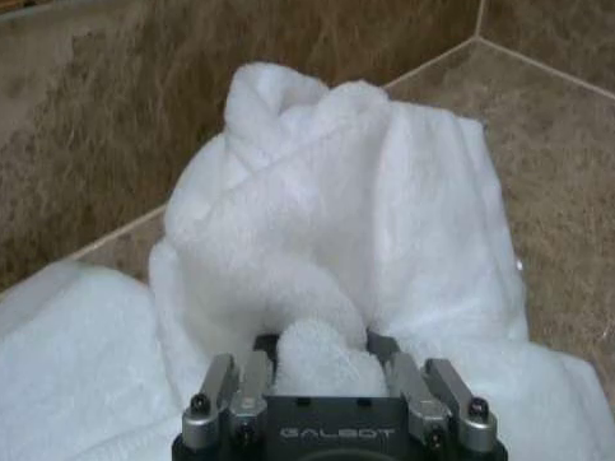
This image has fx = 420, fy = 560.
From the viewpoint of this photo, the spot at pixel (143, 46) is 9.9 inches away.
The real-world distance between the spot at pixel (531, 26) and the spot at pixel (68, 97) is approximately 18.3 inches.
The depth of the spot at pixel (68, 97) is 9.2 inches.
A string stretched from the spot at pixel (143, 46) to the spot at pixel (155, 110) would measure 1.3 inches.
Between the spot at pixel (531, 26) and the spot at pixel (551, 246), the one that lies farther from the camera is the spot at pixel (531, 26).
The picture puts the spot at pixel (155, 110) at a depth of 10.7 inches.
